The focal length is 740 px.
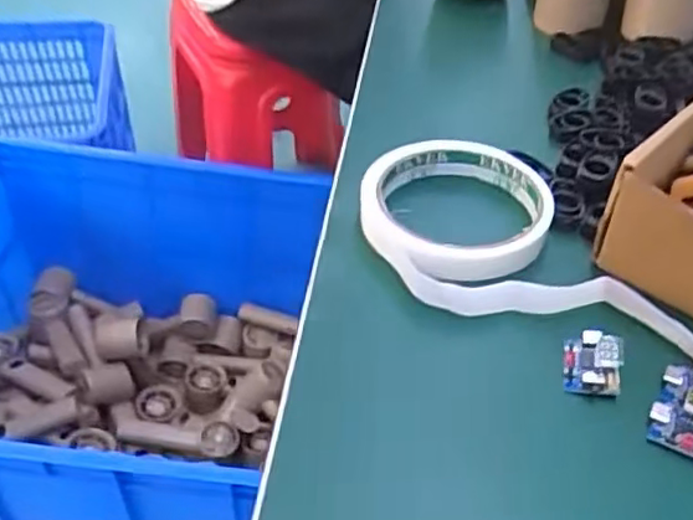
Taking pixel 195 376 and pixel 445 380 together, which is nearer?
pixel 445 380

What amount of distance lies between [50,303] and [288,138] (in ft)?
1.951

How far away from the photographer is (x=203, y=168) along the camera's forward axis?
3.289ft

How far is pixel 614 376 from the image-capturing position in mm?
281

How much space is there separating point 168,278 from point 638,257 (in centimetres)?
90.5

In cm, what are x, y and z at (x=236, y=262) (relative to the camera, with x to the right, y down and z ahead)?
(-15.5, 0.5, 109.0)

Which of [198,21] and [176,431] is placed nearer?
[176,431]

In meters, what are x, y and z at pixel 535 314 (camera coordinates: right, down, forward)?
(0.083, 0.024, 0.317)

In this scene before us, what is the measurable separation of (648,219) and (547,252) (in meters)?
0.062

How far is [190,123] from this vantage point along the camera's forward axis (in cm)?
129.6

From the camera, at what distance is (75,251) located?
1.120 m

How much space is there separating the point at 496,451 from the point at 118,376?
785 mm

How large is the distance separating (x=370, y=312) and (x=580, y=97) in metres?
0.201

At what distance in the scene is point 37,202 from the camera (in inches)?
42.41

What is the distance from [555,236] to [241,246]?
0.753 m

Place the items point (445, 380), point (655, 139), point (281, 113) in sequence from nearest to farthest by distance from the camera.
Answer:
point (655, 139) < point (445, 380) < point (281, 113)

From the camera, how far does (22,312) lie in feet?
3.602

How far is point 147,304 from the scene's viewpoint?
117.0 cm

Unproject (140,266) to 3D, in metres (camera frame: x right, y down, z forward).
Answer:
(-0.295, 0.011, 1.121)

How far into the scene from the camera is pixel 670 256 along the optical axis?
0.991 feet

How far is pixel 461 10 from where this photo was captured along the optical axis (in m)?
0.546

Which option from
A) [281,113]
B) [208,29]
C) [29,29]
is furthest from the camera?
[281,113]

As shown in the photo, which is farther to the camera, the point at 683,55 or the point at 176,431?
the point at 176,431
